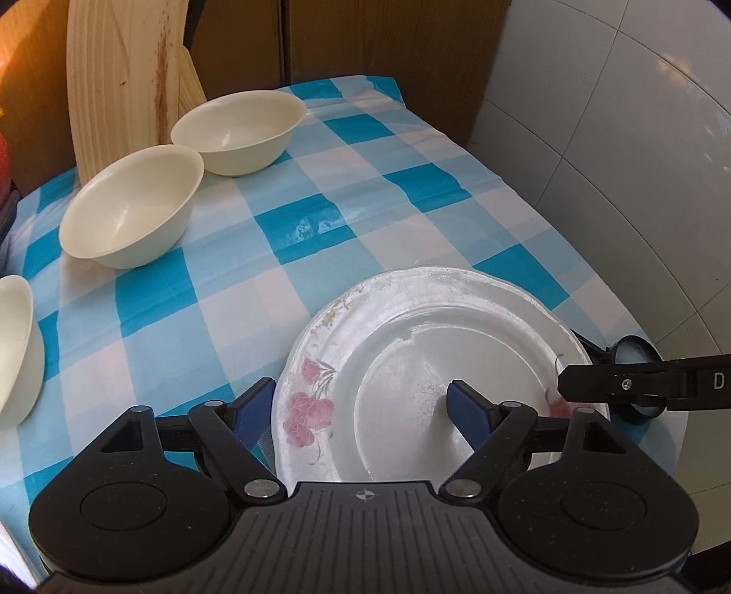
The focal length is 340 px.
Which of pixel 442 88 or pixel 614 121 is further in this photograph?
pixel 442 88

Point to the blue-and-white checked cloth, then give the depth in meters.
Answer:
(297, 229), 0.229 meters

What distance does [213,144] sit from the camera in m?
0.26

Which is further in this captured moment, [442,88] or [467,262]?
[442,88]

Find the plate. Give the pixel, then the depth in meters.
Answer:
(439, 366), 0.163 meters

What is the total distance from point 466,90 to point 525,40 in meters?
0.15

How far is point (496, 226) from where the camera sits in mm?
249

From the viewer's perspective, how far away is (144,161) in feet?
0.68

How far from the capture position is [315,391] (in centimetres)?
14.5

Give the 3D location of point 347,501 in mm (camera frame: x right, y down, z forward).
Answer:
(-3, 37, 58)

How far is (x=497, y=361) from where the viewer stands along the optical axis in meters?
0.17

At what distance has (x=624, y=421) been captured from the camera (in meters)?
0.17

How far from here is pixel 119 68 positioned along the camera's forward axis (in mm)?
179

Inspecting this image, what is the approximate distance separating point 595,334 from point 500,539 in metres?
0.21

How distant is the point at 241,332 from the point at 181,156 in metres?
0.14

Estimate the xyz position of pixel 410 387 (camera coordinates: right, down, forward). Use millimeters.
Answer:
(21, 37, 157)

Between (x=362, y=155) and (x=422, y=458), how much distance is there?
254 mm

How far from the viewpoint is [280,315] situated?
0.19 metres

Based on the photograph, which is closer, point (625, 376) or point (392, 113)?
point (625, 376)
